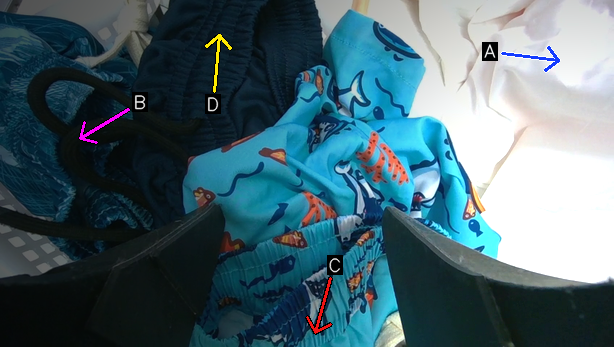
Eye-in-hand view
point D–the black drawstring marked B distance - 9.8cm.
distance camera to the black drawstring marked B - 14.1cm.
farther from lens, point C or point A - Point A.
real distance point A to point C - 28.0cm.
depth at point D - 19.1cm.
